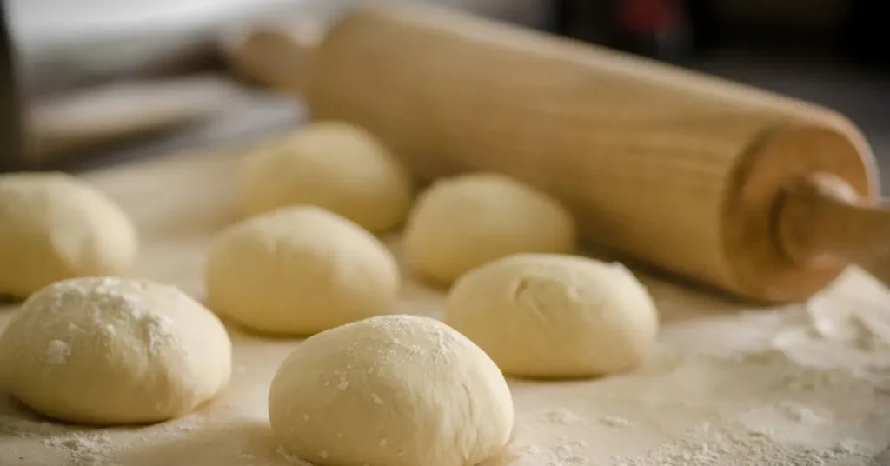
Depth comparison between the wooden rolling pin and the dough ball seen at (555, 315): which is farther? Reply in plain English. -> The more distant is the wooden rolling pin.
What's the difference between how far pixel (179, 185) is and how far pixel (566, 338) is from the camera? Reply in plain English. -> 0.201 metres.
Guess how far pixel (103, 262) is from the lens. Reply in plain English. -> It's 0.655 metres away.
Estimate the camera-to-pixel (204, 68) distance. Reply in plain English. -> The camera is 0.863 metres from pixel (204, 68).
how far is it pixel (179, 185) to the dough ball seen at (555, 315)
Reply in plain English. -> The distance is about 0.264 metres.
